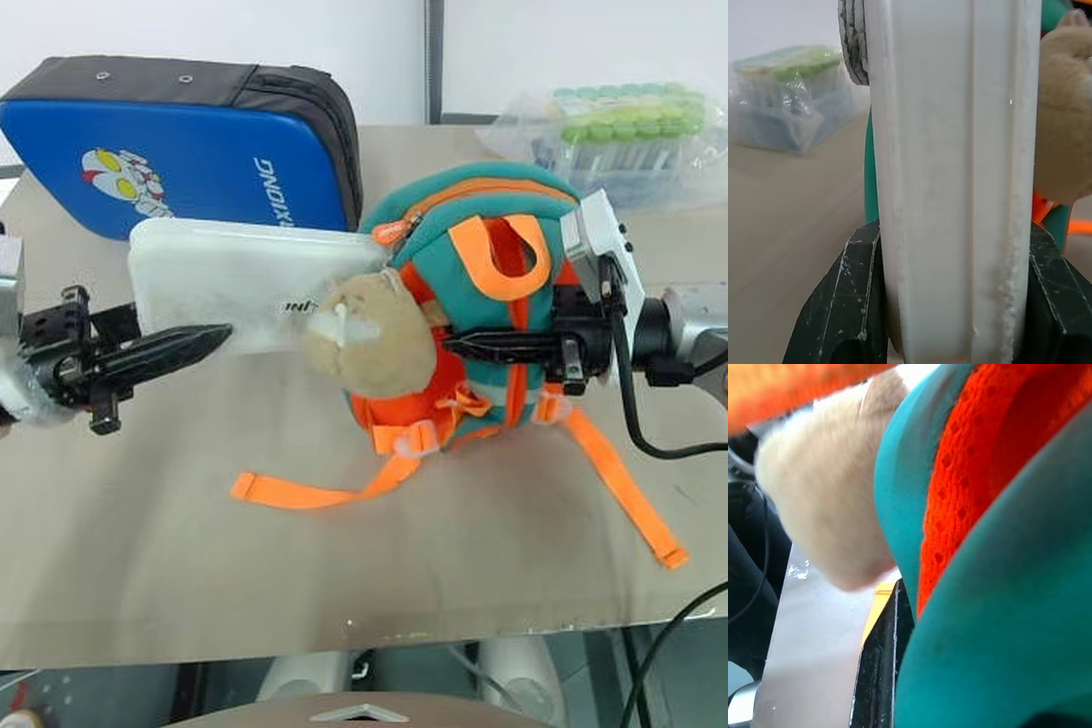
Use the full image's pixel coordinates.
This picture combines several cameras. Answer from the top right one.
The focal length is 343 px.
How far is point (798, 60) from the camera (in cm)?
55.5
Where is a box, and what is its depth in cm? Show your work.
Location: (951, 173)
Endpoints: (878, 187), (1031, 187)
Span in pixels = 1031 - 878 = 153 px
Real span ≈ 2.7 cm
Distance from the camera = focal length · real span / span in pixels = 343 · 2.7 / 153 = 6.1 cm
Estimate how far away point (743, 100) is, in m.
0.517
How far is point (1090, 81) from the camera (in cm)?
13.8
